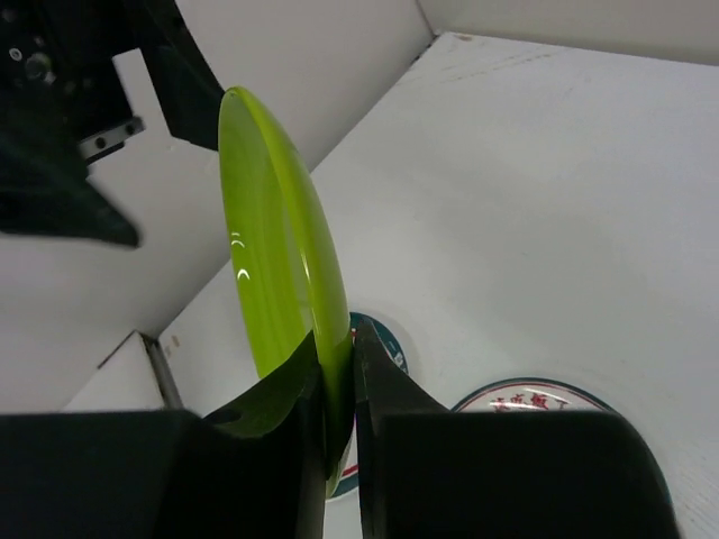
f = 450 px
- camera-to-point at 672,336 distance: 34 cm
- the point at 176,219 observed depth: 70 cm
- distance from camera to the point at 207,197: 71 cm
